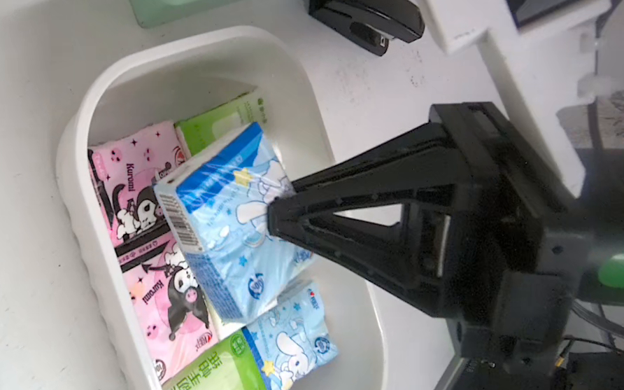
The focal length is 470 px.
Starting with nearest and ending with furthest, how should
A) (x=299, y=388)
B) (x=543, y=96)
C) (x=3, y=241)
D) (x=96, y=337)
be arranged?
(x=543, y=96) → (x=3, y=241) → (x=96, y=337) → (x=299, y=388)

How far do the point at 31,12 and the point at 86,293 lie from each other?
155 mm

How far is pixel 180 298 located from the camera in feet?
0.844

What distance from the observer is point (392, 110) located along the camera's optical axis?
1.618 ft

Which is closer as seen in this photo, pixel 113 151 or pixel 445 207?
pixel 445 207

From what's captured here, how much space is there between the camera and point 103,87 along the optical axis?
19.9 cm

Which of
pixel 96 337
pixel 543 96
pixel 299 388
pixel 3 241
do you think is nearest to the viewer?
pixel 543 96

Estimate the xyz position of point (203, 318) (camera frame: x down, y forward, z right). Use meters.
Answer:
(0.067, 0.269, -0.063)

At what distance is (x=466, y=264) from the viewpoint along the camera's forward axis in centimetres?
21.1

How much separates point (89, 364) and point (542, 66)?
24.6 centimetres

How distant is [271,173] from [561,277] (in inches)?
4.37

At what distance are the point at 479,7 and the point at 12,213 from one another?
225 millimetres

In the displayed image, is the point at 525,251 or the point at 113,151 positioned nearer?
the point at 525,251

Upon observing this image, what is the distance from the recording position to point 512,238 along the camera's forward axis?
199 mm

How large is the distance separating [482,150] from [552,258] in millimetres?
45

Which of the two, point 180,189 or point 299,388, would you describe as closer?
point 180,189

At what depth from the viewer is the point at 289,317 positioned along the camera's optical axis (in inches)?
12.56

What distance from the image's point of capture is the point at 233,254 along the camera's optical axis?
0.213m

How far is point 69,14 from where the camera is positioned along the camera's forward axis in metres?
0.249

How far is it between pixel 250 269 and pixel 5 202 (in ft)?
0.437

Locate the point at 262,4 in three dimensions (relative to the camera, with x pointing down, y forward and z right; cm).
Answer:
(-14.2, 37.1, -4.1)

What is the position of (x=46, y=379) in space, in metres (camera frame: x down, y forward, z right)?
(0.094, 0.230, -0.141)

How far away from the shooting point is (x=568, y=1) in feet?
0.572
